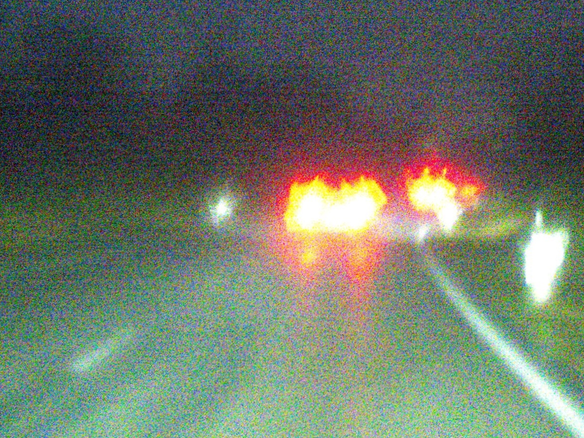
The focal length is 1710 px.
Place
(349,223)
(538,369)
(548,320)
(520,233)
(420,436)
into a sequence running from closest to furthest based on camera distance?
(420,436) < (538,369) < (548,320) < (520,233) < (349,223)

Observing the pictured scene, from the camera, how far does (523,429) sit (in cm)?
1113

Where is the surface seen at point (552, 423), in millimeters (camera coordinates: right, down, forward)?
(1714, 1337, 11270)

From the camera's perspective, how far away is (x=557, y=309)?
21.4 metres

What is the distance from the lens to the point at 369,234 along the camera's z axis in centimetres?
4456

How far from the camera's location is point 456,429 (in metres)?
11.0

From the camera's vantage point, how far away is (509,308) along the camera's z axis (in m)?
21.9

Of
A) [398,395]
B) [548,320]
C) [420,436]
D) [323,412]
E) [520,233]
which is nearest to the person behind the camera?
[420,436]

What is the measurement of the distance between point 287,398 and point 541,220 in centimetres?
991

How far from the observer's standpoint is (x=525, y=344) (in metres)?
17.2

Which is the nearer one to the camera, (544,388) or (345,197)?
(544,388)

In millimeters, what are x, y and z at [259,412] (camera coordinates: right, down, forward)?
(-220, 1311, 11729)

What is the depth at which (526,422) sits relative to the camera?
11.3m

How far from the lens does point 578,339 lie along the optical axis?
55.8ft

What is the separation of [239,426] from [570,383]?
354 centimetres

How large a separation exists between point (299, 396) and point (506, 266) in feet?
31.9

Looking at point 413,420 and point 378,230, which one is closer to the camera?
point 413,420

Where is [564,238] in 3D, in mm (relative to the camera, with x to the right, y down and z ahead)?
(3460, 240, 21697)

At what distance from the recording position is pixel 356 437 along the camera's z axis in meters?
10.5

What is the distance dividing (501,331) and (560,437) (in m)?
7.82

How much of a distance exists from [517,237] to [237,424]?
1136cm

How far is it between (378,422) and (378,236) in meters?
33.9

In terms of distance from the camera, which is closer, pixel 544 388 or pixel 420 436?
pixel 420 436
